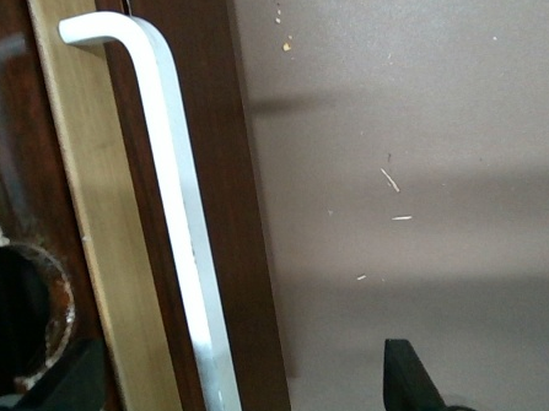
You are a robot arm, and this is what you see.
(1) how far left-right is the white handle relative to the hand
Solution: left by 42 millimeters
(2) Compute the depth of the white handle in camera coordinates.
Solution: about 143 millimeters
